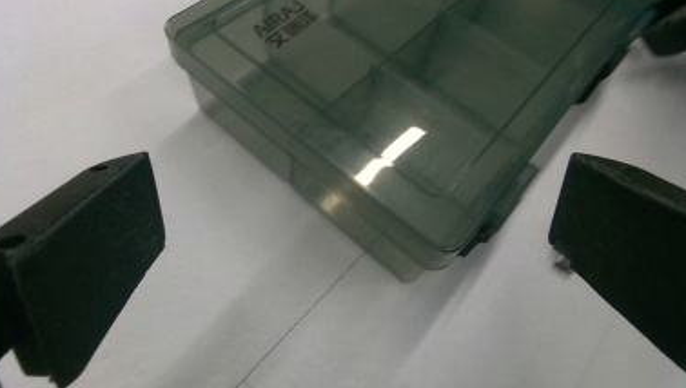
<question>Okay, how far behind pixel (249, 349) does pixel (445, 17) sit? Tell me briefly.</question>
<answer>Depth-wise, pixel (445, 17) exceeds pixel (249, 349) by 37 mm.</answer>
<question>Which is closer: pixel (643, 138), pixel (327, 138)? Use a full sentence.</question>
<answer>Of pixel (643, 138) and pixel (327, 138), the one in front from the camera's view is pixel (327, 138).</answer>
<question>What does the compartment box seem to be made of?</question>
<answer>Translucent plastic.</answer>
<question>Estimate how far from the lens pixel (367, 13) is. Tell me briefly.</question>
<answer>The picture puts pixel (367, 13) at a depth of 206 mm.</answer>
<question>how far away is the box at (400, 98) from the camera in this shot
Use a full sentence.</question>
<answer>In camera coordinates, the box at (400, 98) has a depth of 150 mm.</answer>
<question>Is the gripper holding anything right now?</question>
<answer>No, the gripper's jaws are open and not holding anything.</answer>
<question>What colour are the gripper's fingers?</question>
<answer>The gripper's fingers are black.</answer>
